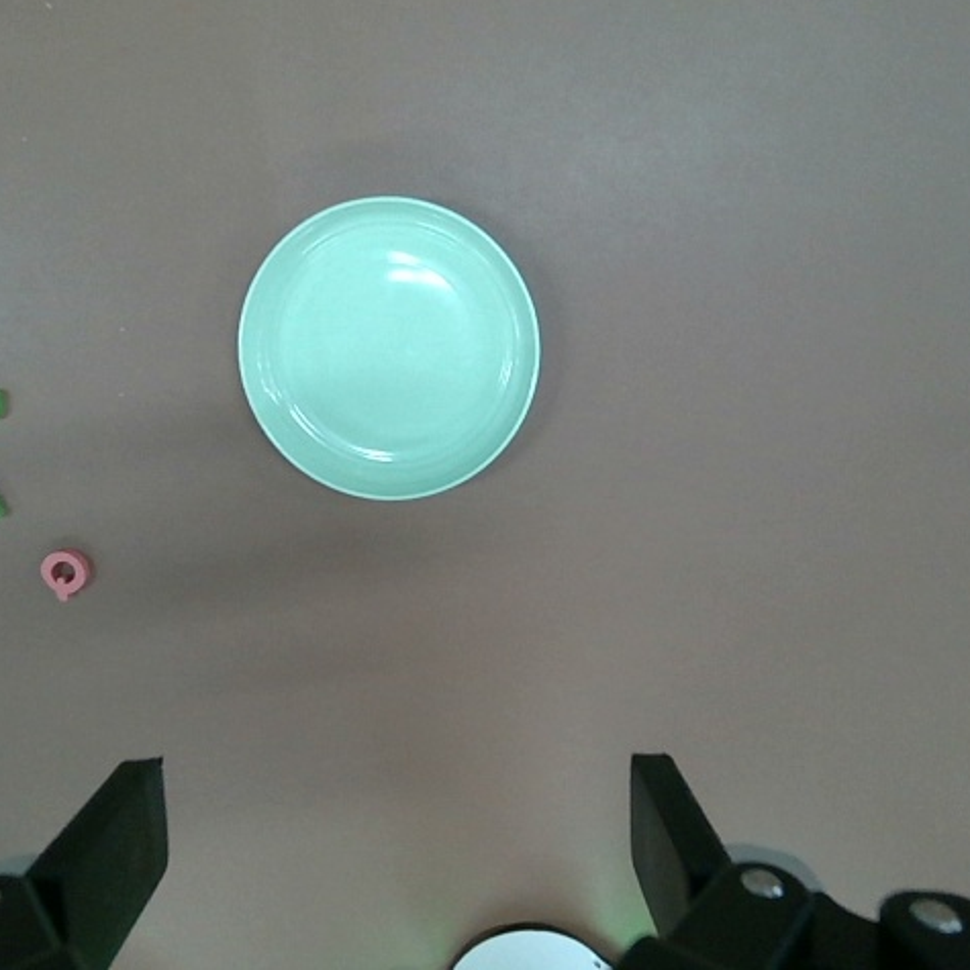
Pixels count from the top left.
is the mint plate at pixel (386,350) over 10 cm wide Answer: Yes.
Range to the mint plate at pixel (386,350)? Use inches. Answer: 21.2 in.
